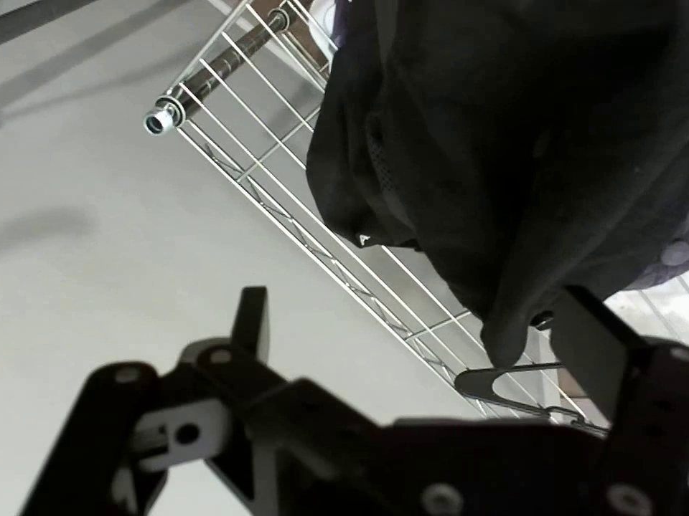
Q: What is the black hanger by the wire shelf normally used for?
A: Hanging up clothes
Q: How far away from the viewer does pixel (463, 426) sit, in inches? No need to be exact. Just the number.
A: 4
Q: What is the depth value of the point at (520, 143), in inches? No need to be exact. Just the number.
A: 10
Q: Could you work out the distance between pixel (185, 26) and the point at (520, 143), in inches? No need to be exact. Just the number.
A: 42
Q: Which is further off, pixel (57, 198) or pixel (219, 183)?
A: pixel (219, 183)
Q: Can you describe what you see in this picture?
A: My black gripper is in front of a wire shelf with dark fabric draped over it and a black hanger, with a plain pale surface behind.
